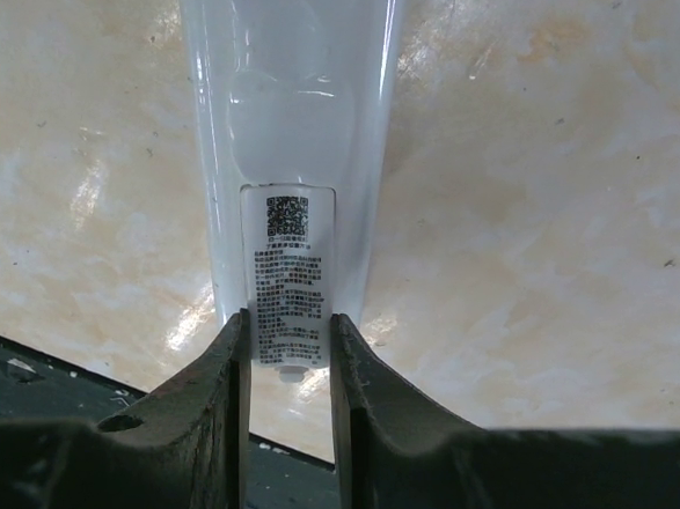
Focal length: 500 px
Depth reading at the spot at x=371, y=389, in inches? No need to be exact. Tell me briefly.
3 inches.
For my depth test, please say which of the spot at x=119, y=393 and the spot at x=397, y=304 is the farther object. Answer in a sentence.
My answer is the spot at x=119, y=393.
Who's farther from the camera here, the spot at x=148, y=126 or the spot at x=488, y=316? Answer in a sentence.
The spot at x=488, y=316 sits farther back.
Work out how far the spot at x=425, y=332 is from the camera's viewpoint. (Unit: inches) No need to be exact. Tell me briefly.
About 8 inches from the camera.
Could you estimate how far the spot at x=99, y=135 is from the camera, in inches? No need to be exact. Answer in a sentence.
It's about 5 inches away.
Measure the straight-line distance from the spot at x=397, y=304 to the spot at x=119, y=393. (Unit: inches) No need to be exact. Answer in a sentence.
They're about 5 inches apart.
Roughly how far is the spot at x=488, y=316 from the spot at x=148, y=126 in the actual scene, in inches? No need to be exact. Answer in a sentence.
I get 5 inches.
